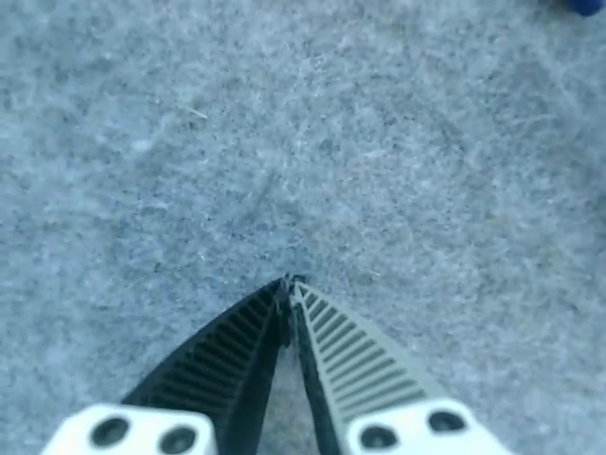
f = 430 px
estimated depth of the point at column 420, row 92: 0.114 m.
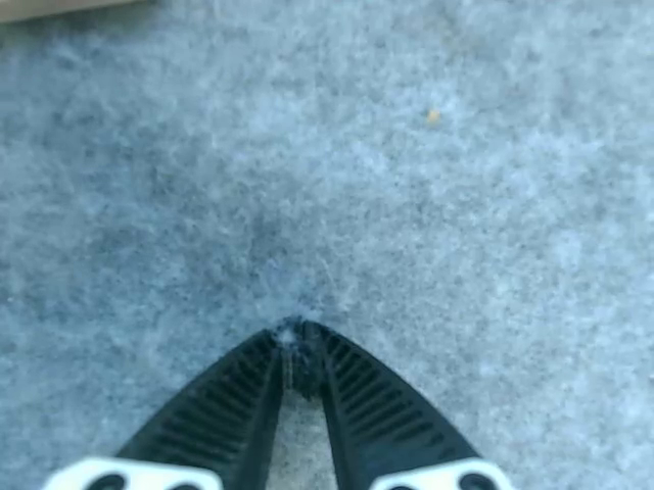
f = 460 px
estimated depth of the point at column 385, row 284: 0.117 m.
